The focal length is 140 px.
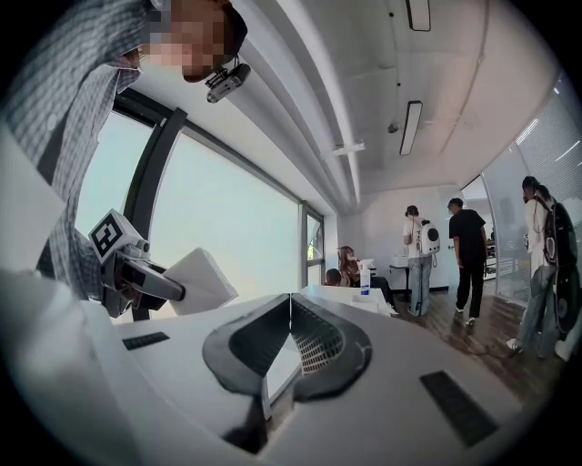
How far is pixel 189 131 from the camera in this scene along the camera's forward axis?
1.982ft

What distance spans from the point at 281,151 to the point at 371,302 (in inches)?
44.36

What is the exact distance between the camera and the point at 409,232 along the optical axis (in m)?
1.85

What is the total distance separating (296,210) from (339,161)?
2.890ft

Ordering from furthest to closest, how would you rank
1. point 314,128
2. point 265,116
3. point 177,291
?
point 314,128 → point 265,116 → point 177,291

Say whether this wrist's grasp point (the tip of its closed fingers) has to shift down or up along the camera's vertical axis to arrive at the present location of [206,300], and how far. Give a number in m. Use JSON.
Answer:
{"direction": "down", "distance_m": 0.052}

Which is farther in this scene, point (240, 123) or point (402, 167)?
point (402, 167)

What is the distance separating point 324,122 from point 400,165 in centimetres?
356.2

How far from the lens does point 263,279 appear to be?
4.129 ft

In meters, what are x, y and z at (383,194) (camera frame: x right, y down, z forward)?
(2.398, -0.944, 3.210)

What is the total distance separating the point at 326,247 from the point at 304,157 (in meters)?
1.83

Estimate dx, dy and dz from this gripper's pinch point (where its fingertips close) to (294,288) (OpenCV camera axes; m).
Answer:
(0.019, 0.724, 1.633)

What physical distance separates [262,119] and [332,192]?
1.74 m

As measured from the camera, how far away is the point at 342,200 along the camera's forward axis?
263.7 cm

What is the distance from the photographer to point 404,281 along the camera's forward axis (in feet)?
8.57

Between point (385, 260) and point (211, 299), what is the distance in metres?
3.70

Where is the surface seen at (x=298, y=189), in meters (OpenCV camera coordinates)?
(0.067, -0.487, 1.628)

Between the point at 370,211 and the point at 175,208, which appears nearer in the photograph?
the point at 175,208

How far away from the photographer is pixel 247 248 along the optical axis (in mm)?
1128

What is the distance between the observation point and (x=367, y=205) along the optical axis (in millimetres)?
3393

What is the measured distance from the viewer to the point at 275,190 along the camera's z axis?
1.54 m

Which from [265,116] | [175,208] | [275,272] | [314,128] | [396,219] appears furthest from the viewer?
[396,219]

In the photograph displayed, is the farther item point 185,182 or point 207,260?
point 185,182

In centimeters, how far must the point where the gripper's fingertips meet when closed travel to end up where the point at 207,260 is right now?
15.3

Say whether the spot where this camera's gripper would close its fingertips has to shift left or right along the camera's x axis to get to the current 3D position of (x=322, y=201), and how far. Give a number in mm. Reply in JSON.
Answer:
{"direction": "right", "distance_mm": 446}

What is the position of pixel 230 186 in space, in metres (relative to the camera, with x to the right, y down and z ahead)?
(-0.495, -0.344, 0.999)

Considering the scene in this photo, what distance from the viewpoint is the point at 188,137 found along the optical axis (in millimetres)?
656
